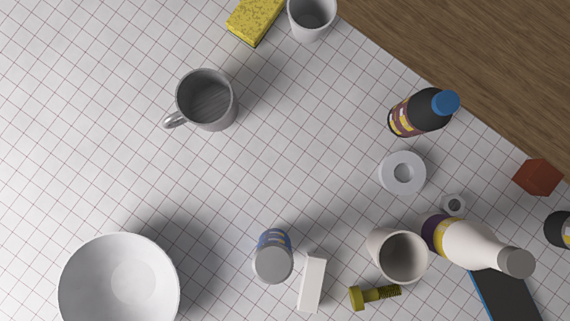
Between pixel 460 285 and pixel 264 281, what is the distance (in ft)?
1.113

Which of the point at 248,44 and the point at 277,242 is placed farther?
the point at 248,44

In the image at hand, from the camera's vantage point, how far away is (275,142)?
61.4 cm

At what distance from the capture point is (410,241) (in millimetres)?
545

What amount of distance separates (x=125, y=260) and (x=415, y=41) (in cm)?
132.8

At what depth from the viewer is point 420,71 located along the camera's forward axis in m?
1.489

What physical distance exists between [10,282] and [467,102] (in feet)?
4.951

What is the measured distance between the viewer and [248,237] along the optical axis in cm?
60.8

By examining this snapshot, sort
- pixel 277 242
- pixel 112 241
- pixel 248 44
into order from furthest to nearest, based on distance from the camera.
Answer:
pixel 248 44, pixel 112 241, pixel 277 242

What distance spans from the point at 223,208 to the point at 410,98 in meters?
0.326

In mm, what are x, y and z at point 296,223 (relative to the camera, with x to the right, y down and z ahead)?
(18, 101, 610)

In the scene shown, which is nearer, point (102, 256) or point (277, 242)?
point (277, 242)

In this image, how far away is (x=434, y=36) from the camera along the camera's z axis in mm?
1494

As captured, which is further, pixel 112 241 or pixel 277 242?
pixel 112 241

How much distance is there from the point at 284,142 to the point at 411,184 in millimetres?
210

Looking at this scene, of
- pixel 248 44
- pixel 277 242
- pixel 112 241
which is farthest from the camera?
pixel 248 44

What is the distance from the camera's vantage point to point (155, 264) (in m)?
0.599

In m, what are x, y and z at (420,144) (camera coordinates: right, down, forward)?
(0.220, -0.026, 0.617)

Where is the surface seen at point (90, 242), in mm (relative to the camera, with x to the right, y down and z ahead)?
(-283, 120, 552)

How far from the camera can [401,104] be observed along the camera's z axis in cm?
55.8

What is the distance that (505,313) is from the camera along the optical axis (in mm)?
602

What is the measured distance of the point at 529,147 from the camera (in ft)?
4.873

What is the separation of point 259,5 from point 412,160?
13.32 inches
